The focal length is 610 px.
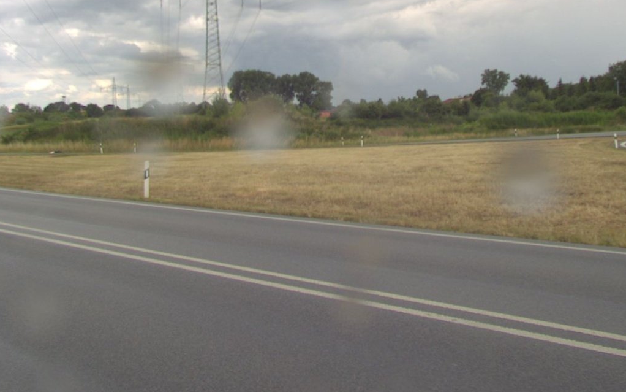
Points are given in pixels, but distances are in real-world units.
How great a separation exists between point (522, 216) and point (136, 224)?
757cm

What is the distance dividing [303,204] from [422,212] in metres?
3.48

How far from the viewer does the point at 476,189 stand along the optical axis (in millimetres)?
16442

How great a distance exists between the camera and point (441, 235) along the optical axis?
9.85 metres

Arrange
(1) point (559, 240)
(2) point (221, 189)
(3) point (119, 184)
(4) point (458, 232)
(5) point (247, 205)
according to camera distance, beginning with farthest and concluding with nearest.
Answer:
(3) point (119, 184), (2) point (221, 189), (5) point (247, 205), (4) point (458, 232), (1) point (559, 240)

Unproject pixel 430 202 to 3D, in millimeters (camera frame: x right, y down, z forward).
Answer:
(2762, 148, 14496)

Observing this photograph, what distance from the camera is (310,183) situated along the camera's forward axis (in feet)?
69.8

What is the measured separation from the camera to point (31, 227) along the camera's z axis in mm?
11350

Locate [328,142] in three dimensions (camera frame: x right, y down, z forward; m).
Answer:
(1.95, -6.70, 78.52)

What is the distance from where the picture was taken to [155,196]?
1913 cm

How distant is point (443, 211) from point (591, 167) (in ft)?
49.5

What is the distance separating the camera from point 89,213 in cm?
1377

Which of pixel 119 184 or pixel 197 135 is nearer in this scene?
pixel 119 184

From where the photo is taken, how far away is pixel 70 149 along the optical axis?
77.0 m

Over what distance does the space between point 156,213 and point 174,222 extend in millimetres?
1909

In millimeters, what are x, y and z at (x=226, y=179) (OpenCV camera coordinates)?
(-3436, -645, 24344)

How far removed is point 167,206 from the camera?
15.1 metres

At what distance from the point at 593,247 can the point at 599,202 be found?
546 centimetres

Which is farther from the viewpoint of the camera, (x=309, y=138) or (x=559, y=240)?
(x=309, y=138)

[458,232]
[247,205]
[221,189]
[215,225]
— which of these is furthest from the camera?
[221,189]

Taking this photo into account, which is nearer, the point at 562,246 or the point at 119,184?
the point at 562,246

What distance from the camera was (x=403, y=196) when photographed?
52.3 feet

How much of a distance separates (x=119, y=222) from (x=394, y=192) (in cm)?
750
